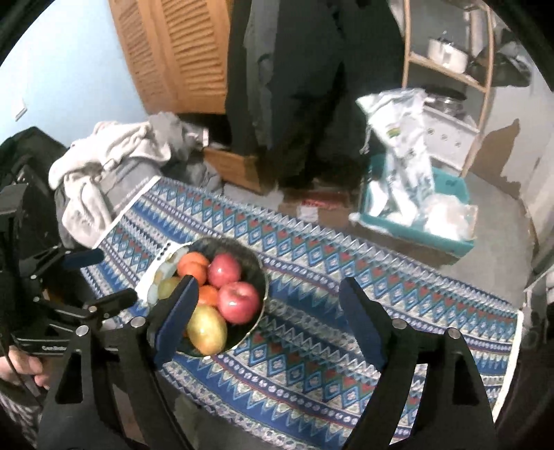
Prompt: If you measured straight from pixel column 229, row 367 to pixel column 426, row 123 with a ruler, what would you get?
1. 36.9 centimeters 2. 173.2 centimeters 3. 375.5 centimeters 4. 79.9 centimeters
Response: 4. 79.9 centimeters

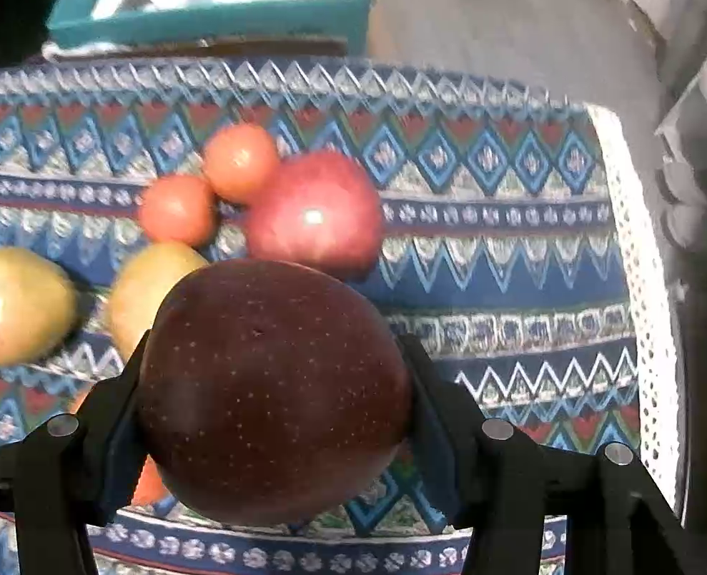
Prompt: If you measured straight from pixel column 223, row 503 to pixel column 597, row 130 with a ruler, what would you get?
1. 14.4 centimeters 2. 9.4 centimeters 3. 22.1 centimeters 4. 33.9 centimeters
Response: 4. 33.9 centimeters

